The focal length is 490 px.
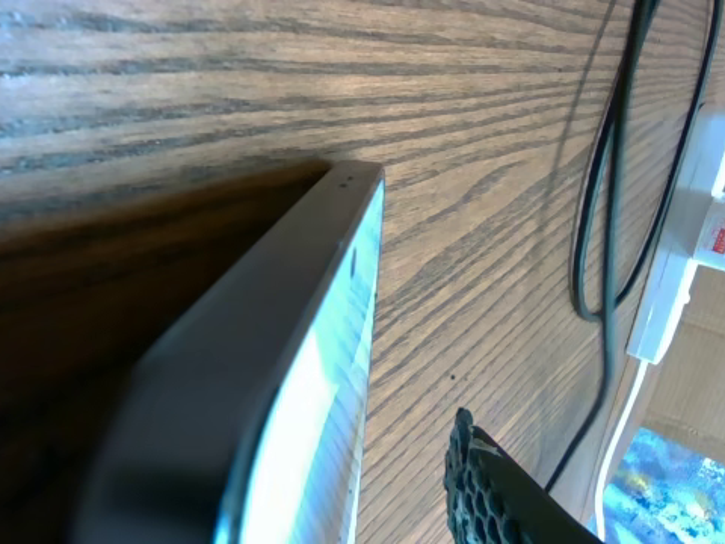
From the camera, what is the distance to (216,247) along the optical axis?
7.4 centimetres

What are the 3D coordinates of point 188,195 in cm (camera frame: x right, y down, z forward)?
(-2.4, -1.0, 6.8)

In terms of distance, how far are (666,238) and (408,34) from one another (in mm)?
353

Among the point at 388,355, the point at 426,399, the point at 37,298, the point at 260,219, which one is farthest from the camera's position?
the point at 426,399

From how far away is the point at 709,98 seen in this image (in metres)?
0.349

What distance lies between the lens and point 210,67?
6.5 centimetres

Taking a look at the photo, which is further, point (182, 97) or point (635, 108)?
point (635, 108)

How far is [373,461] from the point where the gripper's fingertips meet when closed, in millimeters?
41

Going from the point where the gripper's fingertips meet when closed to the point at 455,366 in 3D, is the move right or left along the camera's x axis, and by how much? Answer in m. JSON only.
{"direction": "right", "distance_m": 0.028}

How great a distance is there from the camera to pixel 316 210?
0.074 m

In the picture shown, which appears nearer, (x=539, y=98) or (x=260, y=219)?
(x=260, y=219)

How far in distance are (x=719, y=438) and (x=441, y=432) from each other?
0.838 meters

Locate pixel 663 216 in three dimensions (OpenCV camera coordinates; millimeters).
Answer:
(215, -39, 343)

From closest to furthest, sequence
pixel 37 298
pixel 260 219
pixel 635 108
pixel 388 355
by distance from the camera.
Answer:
1. pixel 37 298
2. pixel 260 219
3. pixel 388 355
4. pixel 635 108

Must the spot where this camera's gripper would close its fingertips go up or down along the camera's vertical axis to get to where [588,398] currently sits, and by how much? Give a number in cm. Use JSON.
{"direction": "down", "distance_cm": 5.6}

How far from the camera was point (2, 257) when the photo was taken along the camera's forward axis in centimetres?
5.4

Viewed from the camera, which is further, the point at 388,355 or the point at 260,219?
the point at 388,355

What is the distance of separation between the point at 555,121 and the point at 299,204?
0.111 m

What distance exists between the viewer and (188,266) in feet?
0.233

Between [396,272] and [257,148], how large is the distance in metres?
0.049

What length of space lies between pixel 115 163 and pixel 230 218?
0.018 metres

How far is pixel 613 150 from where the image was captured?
0.201 metres

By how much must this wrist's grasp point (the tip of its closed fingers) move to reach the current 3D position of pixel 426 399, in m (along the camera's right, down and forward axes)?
(0.018, 0.004, 0.050)

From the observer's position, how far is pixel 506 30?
0.116 meters

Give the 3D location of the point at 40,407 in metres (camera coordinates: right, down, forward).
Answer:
(-0.040, 0.017, 0.061)

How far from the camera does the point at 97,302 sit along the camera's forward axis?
63 mm
